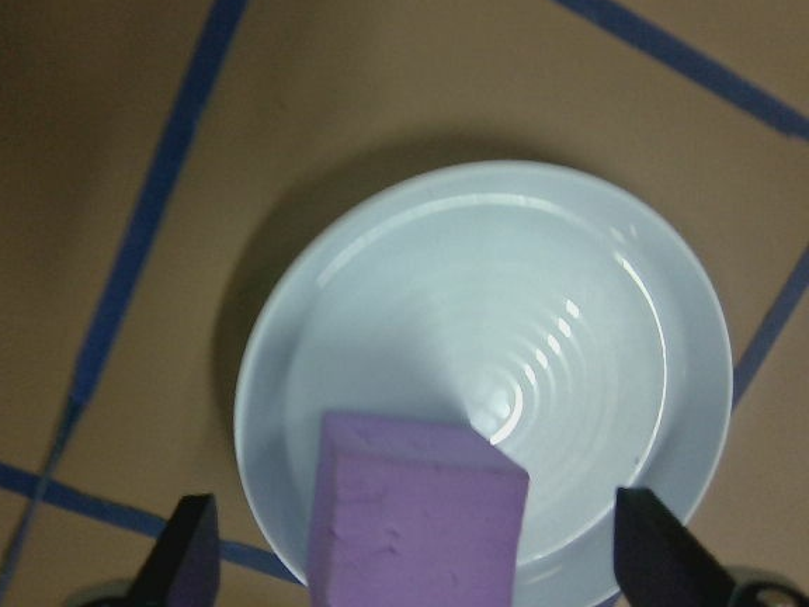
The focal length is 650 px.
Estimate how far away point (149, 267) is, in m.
0.231
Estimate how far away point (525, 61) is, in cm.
22.7
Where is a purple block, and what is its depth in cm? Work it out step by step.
Pixel: (420, 502)
Endpoints: (314, 507), (519, 531)
Size in pixels = √((519 - 314)² + (531 - 507)²) = 206 px
Physical size ≈ 6.8 cm
Distance = focal length · physical size / size in pixels = 650 · 6.8 / 206 = 21.5 cm
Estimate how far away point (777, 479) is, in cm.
28.3
